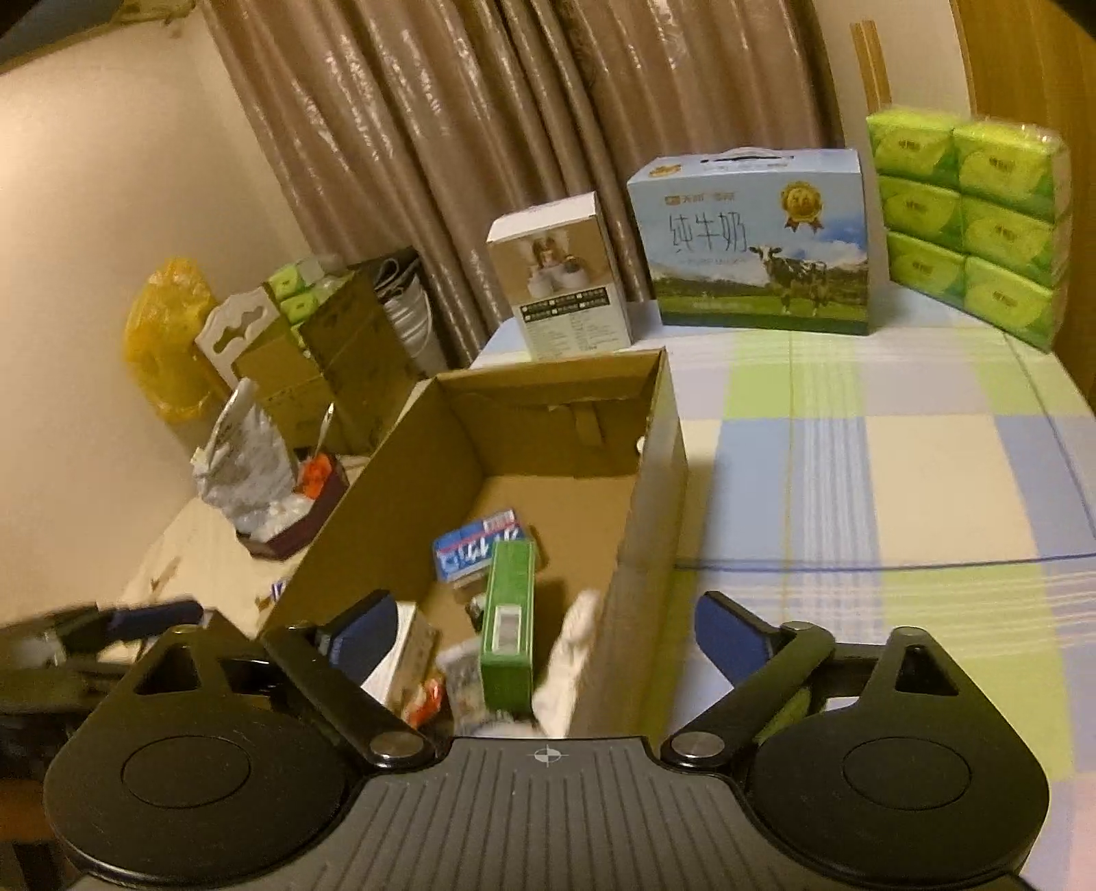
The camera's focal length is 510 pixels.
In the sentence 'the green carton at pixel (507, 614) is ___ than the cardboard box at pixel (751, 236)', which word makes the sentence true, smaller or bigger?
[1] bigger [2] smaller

[2] smaller

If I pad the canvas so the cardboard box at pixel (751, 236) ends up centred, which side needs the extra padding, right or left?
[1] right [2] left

[1] right

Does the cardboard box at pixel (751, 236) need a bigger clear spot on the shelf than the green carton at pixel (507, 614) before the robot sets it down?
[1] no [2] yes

[2] yes

